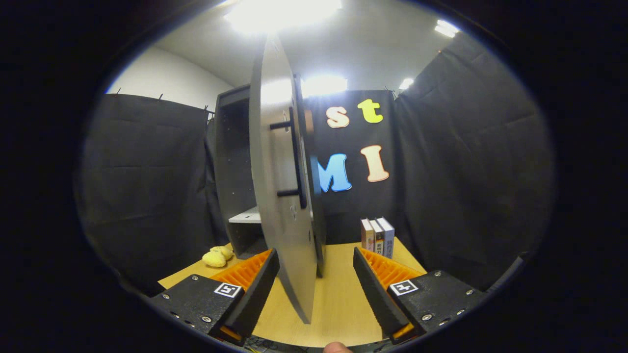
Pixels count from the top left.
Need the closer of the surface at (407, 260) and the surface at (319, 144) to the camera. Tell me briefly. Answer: Pretty sure it's the surface at (407, 260).
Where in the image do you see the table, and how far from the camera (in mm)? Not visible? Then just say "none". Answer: (338, 293), 432 mm
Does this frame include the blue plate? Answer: No
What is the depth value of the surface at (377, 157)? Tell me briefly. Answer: It's about 1121 mm away.
